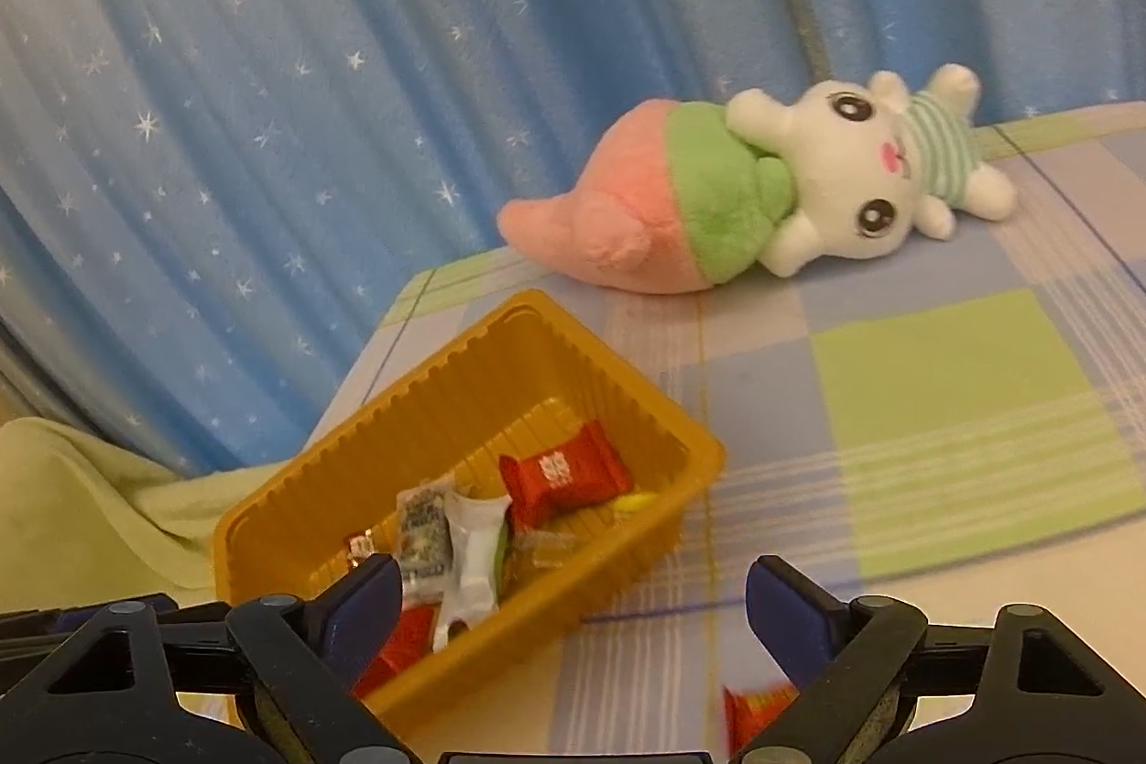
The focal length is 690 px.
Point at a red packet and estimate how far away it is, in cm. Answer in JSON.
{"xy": [583, 473], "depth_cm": 37.1}
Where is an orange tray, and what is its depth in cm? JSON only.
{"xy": [528, 374], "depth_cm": 44.7}
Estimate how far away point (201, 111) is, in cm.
68.3
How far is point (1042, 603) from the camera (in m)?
0.231
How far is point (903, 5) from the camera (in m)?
0.522
